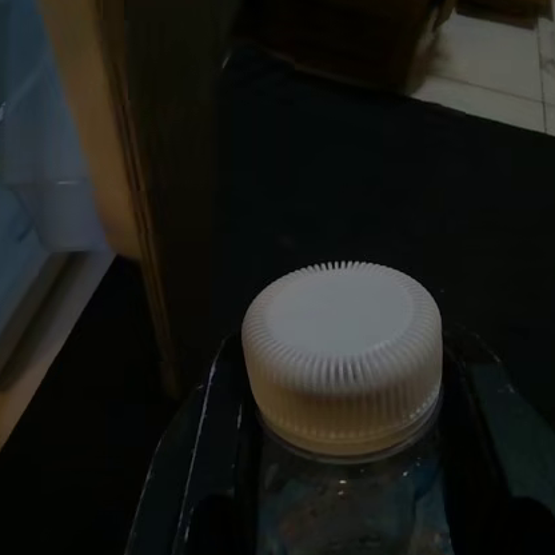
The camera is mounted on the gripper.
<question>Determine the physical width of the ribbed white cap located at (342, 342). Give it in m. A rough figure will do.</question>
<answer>About 0.03 m</answer>
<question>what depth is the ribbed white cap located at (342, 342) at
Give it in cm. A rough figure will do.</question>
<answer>About 7 cm</answer>
